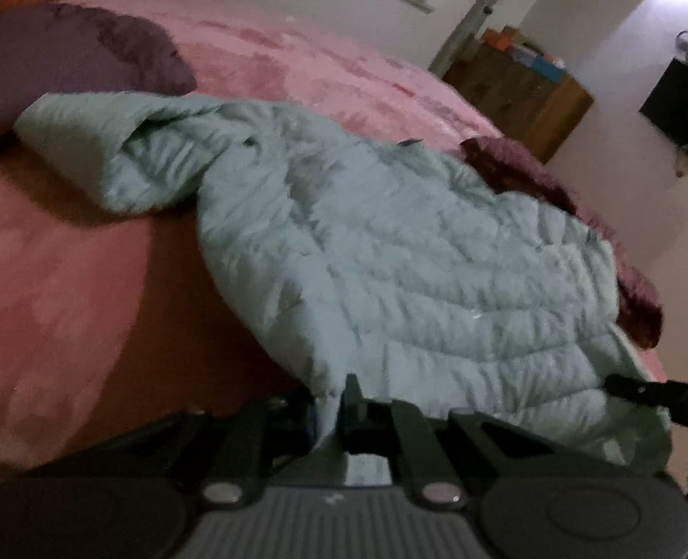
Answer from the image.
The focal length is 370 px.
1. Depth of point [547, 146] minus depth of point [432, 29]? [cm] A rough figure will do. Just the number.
-37
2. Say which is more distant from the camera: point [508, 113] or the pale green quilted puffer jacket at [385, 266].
point [508, 113]
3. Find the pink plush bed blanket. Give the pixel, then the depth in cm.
[285, 63], 64 cm
